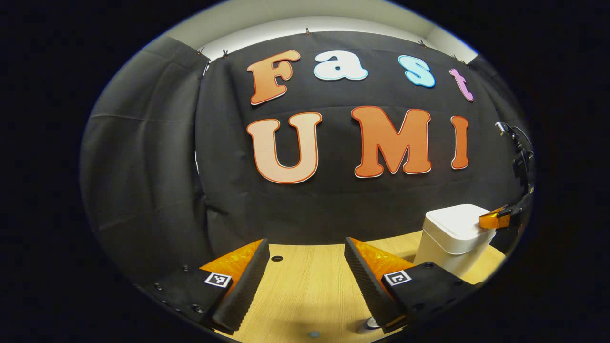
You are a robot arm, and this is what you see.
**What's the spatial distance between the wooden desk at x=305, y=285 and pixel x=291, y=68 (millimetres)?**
986 millimetres

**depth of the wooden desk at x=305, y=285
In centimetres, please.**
38.8 centimetres

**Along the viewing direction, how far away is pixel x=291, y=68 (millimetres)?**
537 millimetres

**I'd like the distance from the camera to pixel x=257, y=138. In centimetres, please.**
58.3 centimetres

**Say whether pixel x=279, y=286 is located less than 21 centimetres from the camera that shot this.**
no

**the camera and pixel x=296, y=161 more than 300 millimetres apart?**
yes

